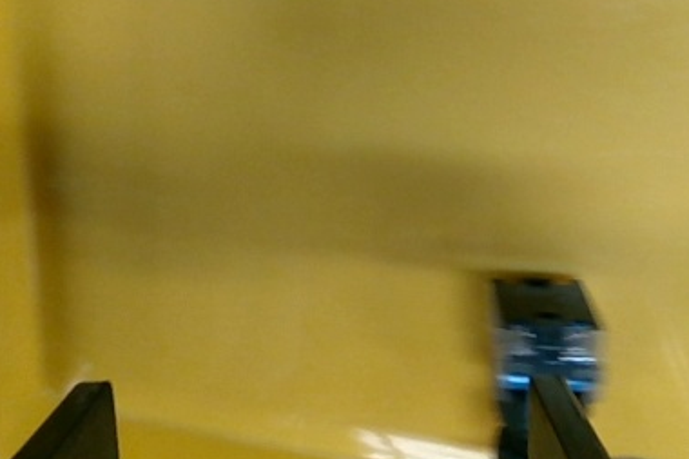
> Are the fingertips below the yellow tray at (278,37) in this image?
yes
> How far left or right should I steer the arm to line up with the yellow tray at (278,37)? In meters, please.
left by 0.015 meters
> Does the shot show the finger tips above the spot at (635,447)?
yes
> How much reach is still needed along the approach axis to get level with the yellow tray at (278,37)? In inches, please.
about 2.1 inches
